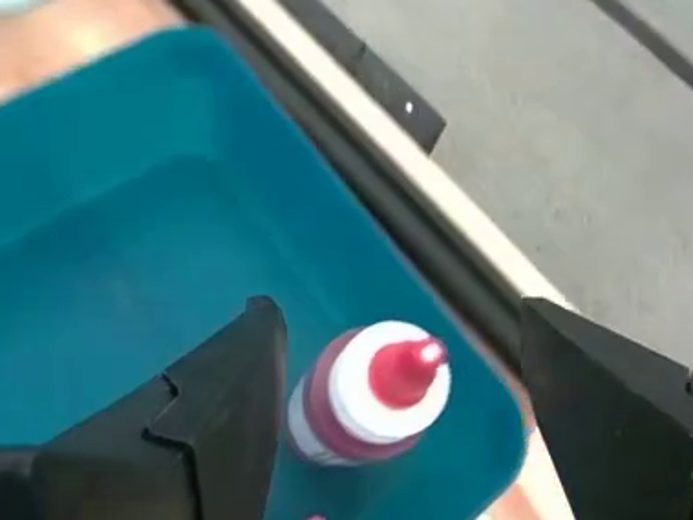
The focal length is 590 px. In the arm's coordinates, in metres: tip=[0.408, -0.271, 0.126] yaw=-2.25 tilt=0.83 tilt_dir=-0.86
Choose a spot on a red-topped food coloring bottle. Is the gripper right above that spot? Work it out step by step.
Red-topped food coloring bottle: at (370, 392)
Spot straight below the gripper: (360, 361)
Offset right in the picture: about 0.003 m
Offset up in the picture: about -0.007 m
Picture right, in the arm's axes = (cos(yaw), sin(yaw)) = (cos(-2.25), sin(-2.25)) = (-0.628, -0.778)
Picture up, in the arm's axes = (-sin(yaw), cos(yaw)) = (0.778, -0.628)
Move = offset right * picture right + offset up * picture up = 0.003 * (-0.628, -0.778) + (-0.007) * (0.778, -0.628) = (-0.007, 0.002) m
Target = tip + move = (0.408, -0.271) + (-0.007, 0.002) = (0.401, -0.269) m
Length of the move = sqrt((-0.007)^2 + 0.002^2) = 0.007 m
Lined up (within 0.02 m)? 0.007 < 0.02, so yes
